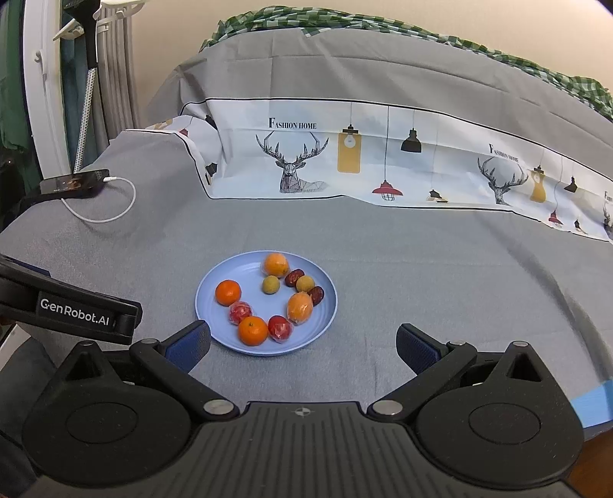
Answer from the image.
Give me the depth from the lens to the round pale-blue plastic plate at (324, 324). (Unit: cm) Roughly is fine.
37 centimetres, roughly.
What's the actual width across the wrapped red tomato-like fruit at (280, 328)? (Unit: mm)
Something like 33 millimetres.
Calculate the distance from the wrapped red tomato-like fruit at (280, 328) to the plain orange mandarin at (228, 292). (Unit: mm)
96 millimetres or so.
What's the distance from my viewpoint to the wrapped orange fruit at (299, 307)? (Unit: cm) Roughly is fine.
Somewhere near 37 centimetres.
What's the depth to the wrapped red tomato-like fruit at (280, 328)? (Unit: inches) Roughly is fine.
Somewhere near 14 inches.
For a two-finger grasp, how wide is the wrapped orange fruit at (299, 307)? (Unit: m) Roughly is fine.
It measures about 0.04 metres.
